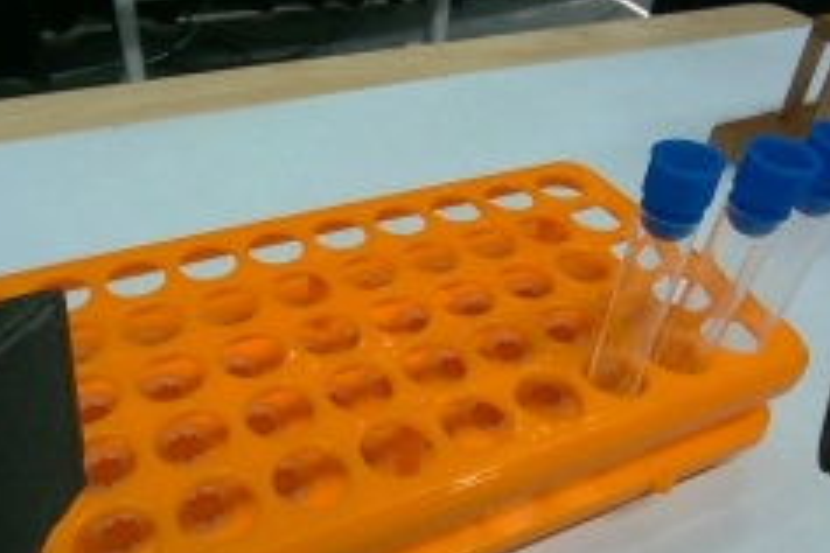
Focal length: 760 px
[request] Would the centre of the photo get closer to the test tube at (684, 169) if the test tube were nudged slightly rightward?
[reply] no
[request] Is the test tube closer to the image's right edge than to its left edge?
[reply] yes
